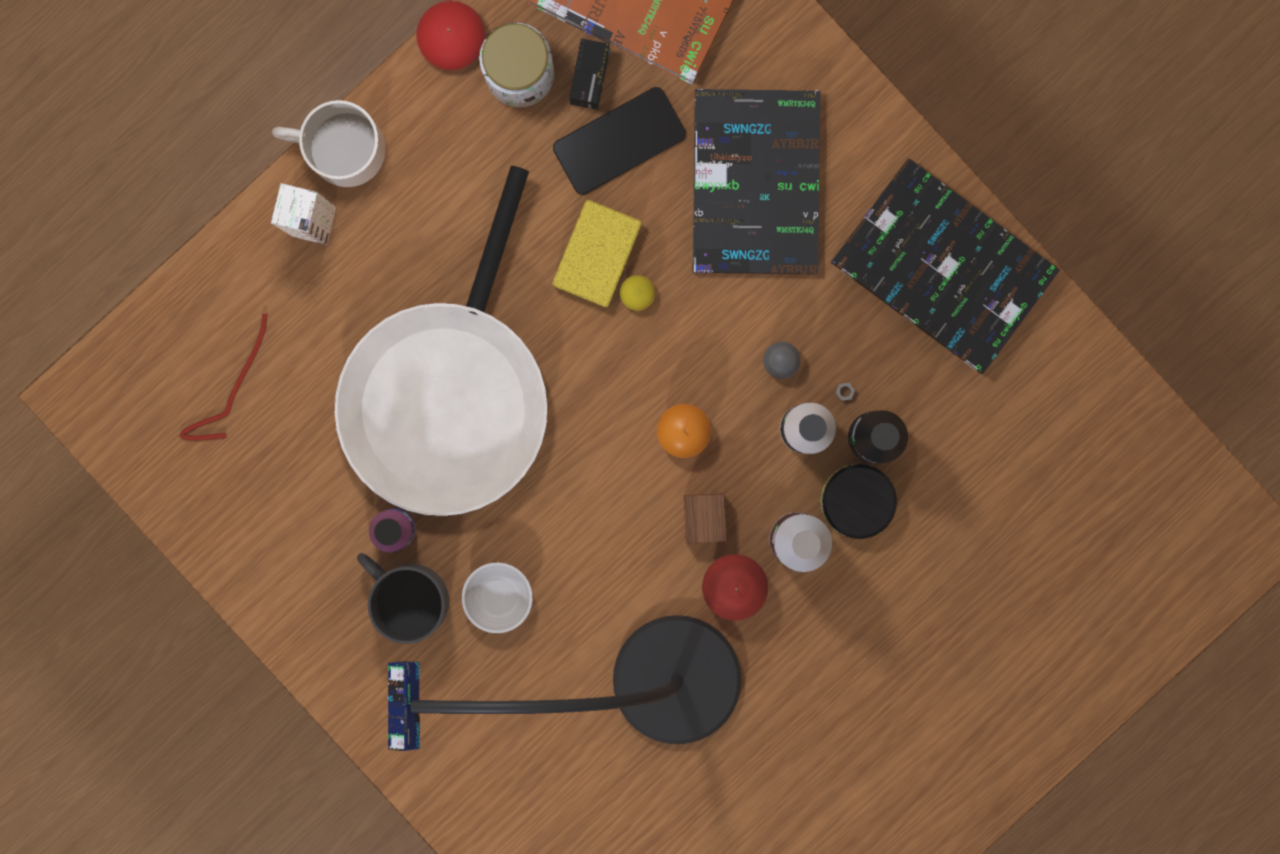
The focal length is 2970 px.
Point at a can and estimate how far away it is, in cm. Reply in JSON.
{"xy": [858, 501], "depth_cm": 336.3}
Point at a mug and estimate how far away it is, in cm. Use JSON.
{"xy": [405, 601], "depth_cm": 339.2}
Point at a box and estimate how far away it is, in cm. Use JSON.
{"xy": [303, 214], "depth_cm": 319.3}
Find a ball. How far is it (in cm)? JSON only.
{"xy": [637, 292], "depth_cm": 335.8}
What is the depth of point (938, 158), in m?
3.40
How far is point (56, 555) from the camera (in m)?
4.04
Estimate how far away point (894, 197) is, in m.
3.38
